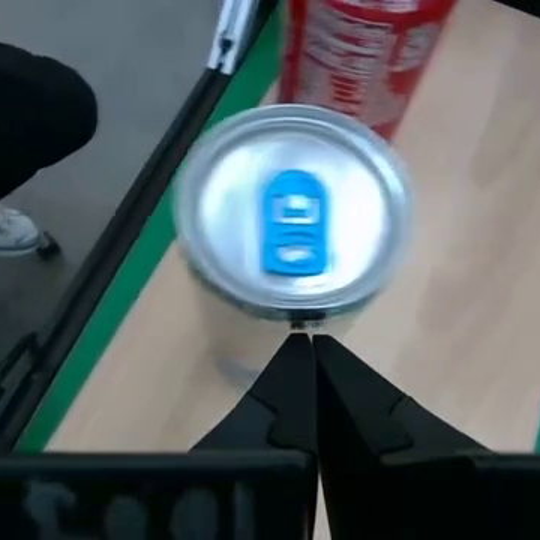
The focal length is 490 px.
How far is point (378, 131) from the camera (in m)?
0.218
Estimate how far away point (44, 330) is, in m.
0.272
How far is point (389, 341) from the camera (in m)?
0.231
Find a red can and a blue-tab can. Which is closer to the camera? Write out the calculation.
Red can: pixel (360, 42), depth ≈ 17.1 cm
Blue-tab can: pixel (294, 200), depth ≈ 12.7 cm
Depths: 12.7 < 17.1
Closer: blue-tab can
